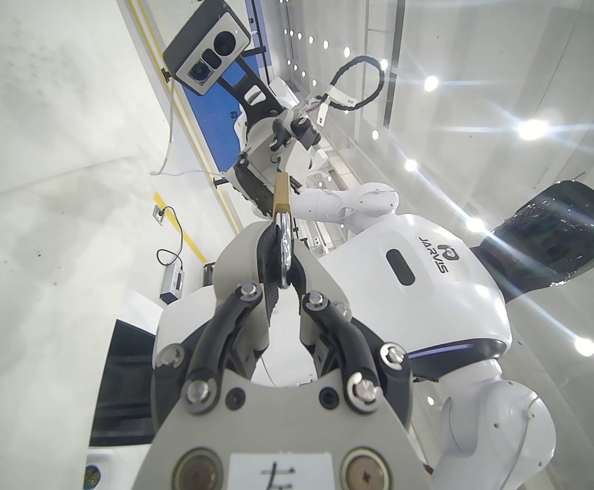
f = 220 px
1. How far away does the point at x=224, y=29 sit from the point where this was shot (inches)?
6.2 inches.
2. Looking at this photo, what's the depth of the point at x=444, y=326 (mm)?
314 millimeters or so.
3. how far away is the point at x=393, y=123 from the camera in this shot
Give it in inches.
That's 174.6 inches.
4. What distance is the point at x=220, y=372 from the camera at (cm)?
About 6.3 centimeters.
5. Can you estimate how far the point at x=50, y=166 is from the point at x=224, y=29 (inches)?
Just about 8.5 inches.
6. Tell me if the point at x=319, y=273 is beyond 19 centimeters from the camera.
No.
